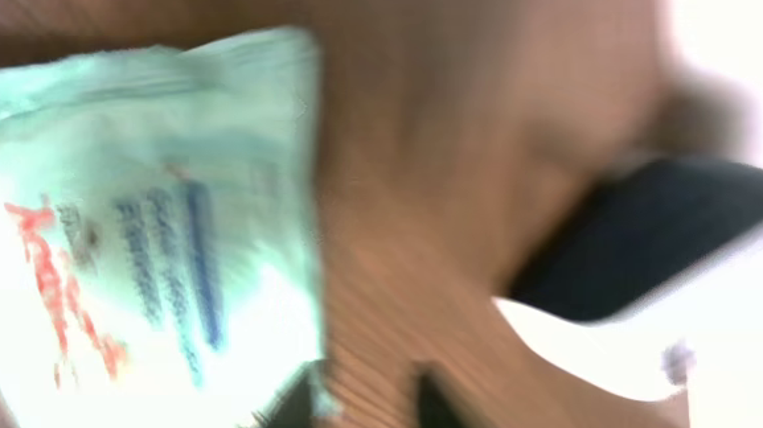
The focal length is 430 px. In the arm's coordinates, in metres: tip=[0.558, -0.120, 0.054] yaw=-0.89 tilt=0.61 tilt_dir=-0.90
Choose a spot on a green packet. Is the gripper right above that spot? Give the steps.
Green packet: pixel (127, 243)
Where the gripper would land: (289, 308)
Gap right in the image ≈ -0.035 m
Gap up in the image ≈ 0.033 m
Image right, in the arm's axes = (cos(yaw), sin(yaw)) = (cos(-0.89), sin(-0.89)) = (0.629, -0.777)
Image up, in the arm's axes = (-sin(yaw), cos(yaw)) = (0.777, 0.629)
Move = gap right × image right + gap up × image up = -0.035 × (0.629, -0.777) + 0.033 × (0.777, 0.629) = (0.004, 0.048) m
Target = tip + move = (0.558, -0.120) + (0.004, 0.048) = (0.562, -0.072) m
Length of the move = √(0.004² + 0.048²) = 0.048 m
Lined up (within 0.02 m)? 0.048 ≥ 0.02, so no
